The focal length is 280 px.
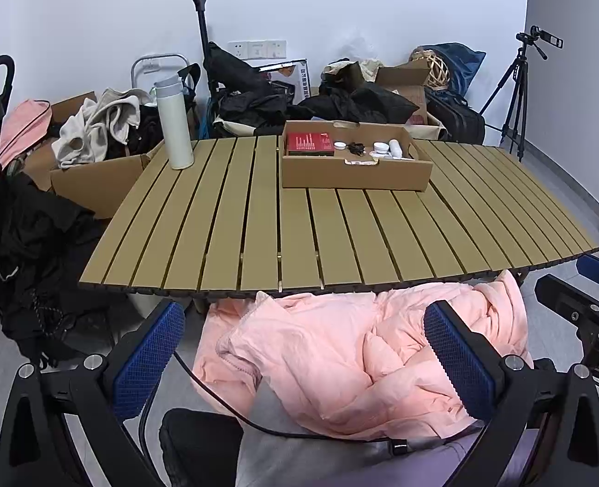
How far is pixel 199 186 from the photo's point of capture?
564 mm

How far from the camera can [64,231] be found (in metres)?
0.573

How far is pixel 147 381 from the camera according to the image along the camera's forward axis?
0.244 ft

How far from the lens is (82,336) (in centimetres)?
71.4

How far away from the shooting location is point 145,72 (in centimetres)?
87.9

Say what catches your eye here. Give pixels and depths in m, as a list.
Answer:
- slatted table [259, 221]: 0.485 m
- red box [310, 144]: 0.606 m
- white bottle [174, 124]: 0.521 m

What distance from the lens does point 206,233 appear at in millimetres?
463

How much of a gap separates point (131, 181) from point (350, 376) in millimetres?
724

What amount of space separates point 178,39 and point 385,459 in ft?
4.271

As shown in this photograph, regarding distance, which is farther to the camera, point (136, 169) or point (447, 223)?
point (136, 169)

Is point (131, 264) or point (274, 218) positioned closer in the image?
point (131, 264)

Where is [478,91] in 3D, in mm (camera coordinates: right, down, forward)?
(901, -740, 1058)

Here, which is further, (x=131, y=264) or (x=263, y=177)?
(x=263, y=177)

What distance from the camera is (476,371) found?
6.5 cm

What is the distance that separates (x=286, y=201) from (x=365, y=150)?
0.285m

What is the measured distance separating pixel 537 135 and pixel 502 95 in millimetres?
1227

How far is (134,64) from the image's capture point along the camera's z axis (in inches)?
33.03

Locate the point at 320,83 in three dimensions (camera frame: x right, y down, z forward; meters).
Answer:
(0.086, -0.644, 1.015)
